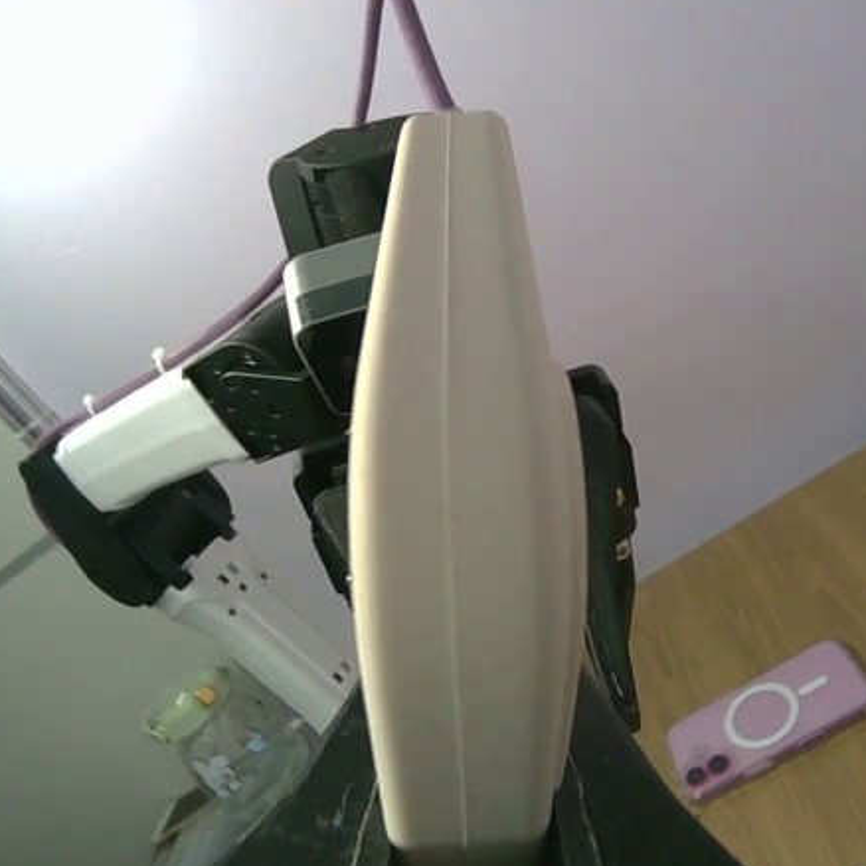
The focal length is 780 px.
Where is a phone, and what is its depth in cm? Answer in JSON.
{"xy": [815, 694], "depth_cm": 53.8}
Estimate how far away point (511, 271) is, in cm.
6.7
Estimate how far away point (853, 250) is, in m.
0.742
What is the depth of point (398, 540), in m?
0.055
